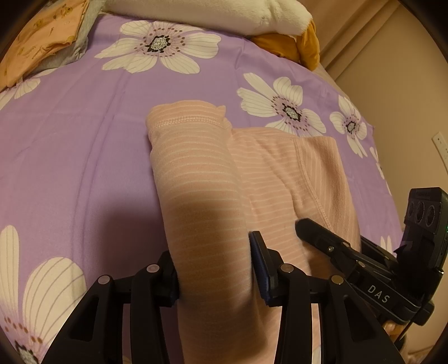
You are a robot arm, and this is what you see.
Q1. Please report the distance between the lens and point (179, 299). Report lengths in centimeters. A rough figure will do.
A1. 7

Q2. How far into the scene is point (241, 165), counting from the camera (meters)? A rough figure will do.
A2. 0.14

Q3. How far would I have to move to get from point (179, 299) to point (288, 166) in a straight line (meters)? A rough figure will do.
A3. 0.14

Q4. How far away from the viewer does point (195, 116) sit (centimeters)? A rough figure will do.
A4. 11

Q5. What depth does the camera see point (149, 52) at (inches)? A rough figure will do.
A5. 9

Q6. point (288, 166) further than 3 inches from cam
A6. Yes

